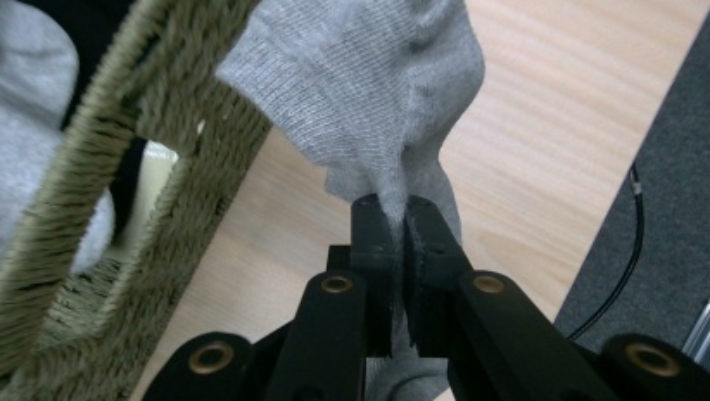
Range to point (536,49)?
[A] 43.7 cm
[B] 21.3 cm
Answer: B
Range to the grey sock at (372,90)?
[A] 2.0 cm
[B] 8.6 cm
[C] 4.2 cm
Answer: B
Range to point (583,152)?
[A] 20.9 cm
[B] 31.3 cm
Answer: A
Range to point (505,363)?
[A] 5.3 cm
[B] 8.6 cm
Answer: A
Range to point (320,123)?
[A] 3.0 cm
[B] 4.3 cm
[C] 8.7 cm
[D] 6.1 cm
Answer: C
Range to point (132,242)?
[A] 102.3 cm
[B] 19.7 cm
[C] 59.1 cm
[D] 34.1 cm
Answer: B
